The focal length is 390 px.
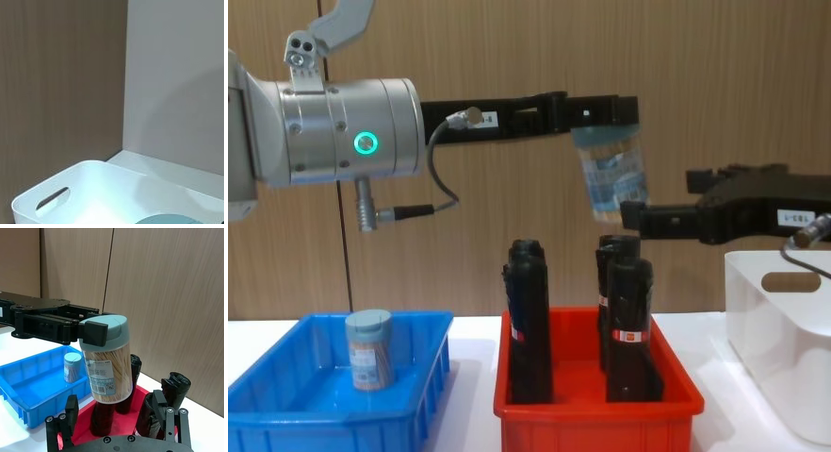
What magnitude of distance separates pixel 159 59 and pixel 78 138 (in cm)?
25.4

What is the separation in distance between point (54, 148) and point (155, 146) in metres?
0.28

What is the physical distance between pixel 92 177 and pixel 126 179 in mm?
66

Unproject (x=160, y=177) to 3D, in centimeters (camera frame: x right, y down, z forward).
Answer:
(11.1, 14.9, 86.3)

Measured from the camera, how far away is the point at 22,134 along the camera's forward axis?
2.227 feet

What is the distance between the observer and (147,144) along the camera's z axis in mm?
946

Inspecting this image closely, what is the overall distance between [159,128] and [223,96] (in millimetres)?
178

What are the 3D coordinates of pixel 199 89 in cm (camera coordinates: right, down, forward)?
(19.3, -4.9, 84.0)

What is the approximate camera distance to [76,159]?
32.86 inches

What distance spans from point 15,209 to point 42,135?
19.3 centimetres

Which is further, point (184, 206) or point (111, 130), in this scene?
point (111, 130)

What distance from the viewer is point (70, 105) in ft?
2.55

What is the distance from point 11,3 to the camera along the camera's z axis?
60.1cm

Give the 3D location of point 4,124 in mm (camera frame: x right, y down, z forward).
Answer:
(-170, 21, 637)

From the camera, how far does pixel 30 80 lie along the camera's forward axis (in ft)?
2.20

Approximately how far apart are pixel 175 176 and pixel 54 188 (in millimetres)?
339

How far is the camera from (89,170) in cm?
68.8

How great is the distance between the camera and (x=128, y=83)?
0.93 metres

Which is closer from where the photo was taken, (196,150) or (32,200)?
(32,200)

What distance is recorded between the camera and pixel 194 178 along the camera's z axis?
2.806 feet
